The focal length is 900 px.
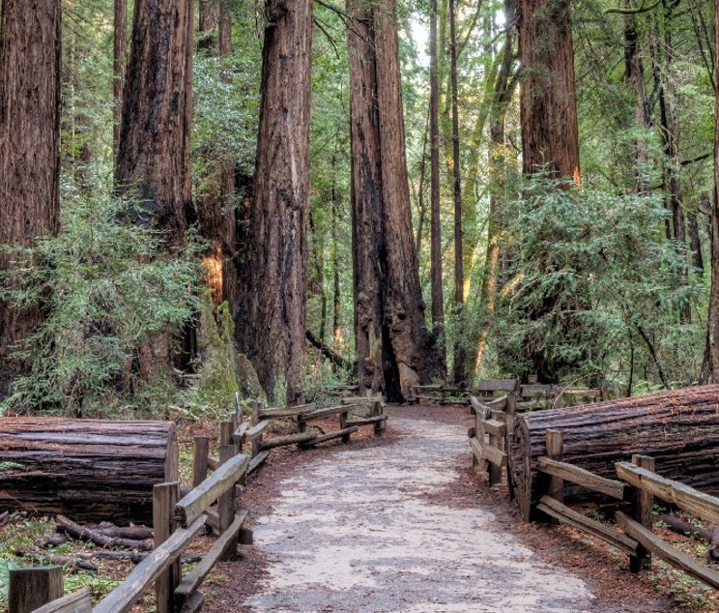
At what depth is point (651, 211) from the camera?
48.7ft

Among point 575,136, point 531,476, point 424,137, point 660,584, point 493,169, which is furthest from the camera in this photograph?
point 424,137

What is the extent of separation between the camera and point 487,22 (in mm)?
31747

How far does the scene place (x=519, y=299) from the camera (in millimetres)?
16552

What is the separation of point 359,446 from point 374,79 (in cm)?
1027

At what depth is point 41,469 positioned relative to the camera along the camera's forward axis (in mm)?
7570

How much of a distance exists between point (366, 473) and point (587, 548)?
4672mm

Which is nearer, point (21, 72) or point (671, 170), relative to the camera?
point (21, 72)

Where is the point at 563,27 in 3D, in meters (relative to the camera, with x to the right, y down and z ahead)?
(3.79, -5.17, 16.52)

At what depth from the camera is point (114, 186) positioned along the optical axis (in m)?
12.5

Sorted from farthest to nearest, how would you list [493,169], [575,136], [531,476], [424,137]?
1. [424,137]
2. [493,169]
3. [575,136]
4. [531,476]

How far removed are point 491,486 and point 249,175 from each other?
11.9m

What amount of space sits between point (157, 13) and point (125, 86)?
1.24 m

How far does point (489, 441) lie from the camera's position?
38.4 ft

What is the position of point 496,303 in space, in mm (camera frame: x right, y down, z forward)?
(3189, -80, 20859)

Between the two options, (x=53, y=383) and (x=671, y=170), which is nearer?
(x=53, y=383)

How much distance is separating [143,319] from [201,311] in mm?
2729

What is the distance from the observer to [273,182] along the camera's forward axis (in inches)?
606

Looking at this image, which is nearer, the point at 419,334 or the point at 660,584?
the point at 660,584

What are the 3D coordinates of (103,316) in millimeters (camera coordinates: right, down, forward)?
(-3058, 120, 10968)

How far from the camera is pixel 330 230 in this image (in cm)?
3538

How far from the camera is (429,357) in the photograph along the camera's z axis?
76.5ft

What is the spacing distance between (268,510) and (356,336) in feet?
45.6
